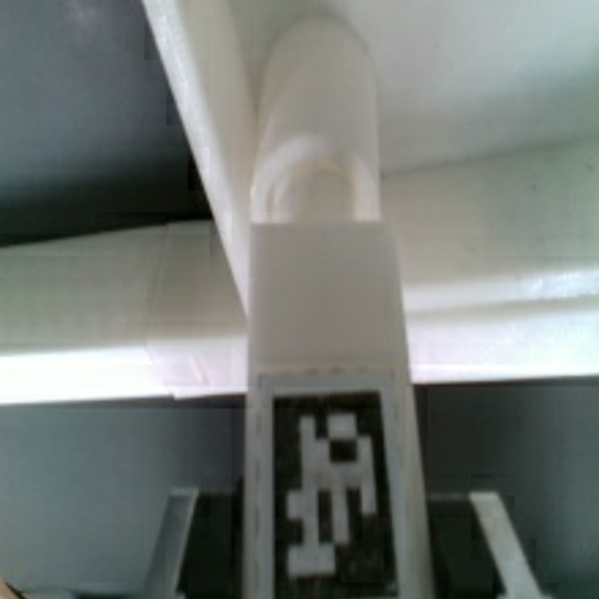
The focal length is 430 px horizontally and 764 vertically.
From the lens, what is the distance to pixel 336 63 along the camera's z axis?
105mm

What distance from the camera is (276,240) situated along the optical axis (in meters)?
0.081

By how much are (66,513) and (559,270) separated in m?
0.340

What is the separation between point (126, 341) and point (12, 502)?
0.836ft

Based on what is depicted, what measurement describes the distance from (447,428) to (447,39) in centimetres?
13.5

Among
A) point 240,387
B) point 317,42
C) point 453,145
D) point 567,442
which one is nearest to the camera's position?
point 317,42

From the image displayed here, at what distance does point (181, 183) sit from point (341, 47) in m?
0.066

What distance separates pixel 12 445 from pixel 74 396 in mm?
152

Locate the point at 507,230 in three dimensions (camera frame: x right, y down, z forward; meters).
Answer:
(0.057, -0.011, 0.118)

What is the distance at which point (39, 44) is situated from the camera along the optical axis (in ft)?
0.409

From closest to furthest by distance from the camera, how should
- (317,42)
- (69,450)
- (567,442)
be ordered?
(317,42) < (567,442) < (69,450)

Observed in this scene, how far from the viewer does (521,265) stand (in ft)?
0.373

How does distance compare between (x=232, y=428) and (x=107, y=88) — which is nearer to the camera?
(x=107, y=88)

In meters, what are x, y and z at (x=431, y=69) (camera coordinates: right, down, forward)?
(0.035, -0.035, 0.115)

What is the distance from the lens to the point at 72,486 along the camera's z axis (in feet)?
0.985

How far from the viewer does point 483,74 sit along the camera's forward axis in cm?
11.5

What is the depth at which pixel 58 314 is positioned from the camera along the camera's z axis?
15.4cm

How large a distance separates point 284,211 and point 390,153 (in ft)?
0.142

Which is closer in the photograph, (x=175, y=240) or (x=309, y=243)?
(x=309, y=243)

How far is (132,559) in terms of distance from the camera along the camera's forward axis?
1.237ft

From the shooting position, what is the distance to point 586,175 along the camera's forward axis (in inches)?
4.68

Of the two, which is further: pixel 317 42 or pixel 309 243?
pixel 317 42

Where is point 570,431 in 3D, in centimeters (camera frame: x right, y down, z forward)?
(13.2, 3.6, 21.1)
